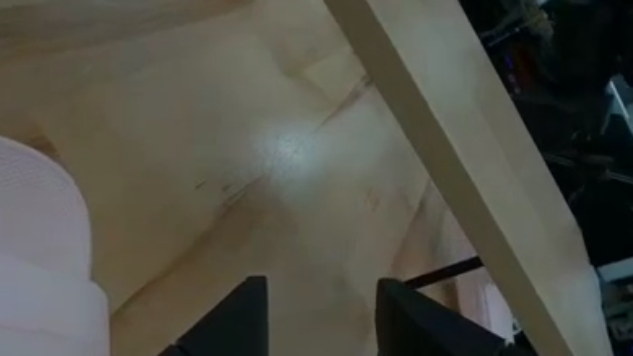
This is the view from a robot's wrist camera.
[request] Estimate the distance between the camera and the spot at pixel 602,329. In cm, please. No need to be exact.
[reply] 27 centimetres
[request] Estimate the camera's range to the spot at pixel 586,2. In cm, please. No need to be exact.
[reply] 48 centimetres
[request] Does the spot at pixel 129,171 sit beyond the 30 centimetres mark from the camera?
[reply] nope
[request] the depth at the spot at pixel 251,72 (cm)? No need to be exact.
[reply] 40 centimetres
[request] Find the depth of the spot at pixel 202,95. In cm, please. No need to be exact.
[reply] 33 centimetres
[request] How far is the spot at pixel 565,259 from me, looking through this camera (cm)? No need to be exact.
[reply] 26 centimetres
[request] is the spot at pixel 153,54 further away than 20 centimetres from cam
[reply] yep
